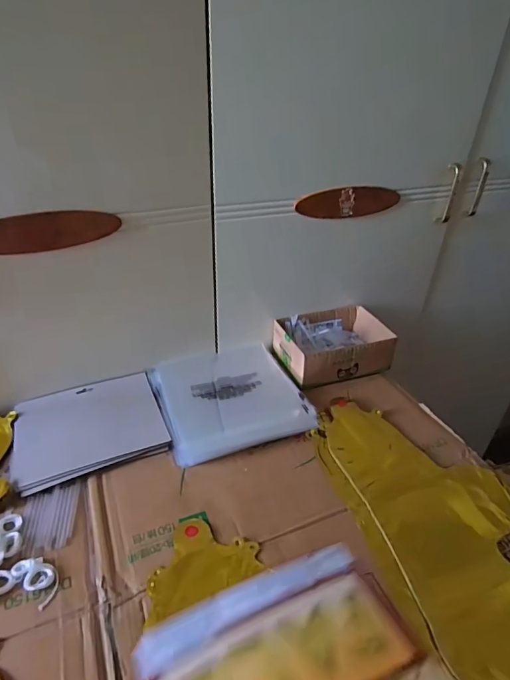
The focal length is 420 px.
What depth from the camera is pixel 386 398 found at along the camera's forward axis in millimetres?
704

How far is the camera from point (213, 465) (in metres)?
0.580

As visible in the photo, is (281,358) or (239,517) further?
(281,358)

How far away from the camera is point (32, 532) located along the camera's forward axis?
490 millimetres

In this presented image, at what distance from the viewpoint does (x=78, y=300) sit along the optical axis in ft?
2.171

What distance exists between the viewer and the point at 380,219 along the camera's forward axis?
2.694 ft

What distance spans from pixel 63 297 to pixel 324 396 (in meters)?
0.453

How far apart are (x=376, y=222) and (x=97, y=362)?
1.903 ft

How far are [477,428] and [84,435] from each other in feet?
4.288

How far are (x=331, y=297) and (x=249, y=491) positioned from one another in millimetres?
481

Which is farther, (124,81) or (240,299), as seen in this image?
(240,299)

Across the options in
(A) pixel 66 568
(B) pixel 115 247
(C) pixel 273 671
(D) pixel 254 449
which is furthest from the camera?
(B) pixel 115 247

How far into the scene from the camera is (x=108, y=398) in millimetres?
682

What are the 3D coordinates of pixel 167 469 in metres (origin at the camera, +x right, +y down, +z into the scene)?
(-0.120, 0.176, 0.572)

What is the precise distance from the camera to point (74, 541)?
1.596ft

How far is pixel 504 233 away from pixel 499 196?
0.099 meters

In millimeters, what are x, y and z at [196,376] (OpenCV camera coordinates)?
(-99, 62, 720)

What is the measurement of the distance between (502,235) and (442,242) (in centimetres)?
42.8

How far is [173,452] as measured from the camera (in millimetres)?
592

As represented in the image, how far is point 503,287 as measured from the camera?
3.903 ft

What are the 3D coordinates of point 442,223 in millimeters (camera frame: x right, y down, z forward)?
(351, -218, 787)

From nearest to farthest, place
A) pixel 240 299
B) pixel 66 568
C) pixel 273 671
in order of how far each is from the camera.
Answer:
pixel 273 671
pixel 66 568
pixel 240 299

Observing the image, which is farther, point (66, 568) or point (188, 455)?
point (188, 455)
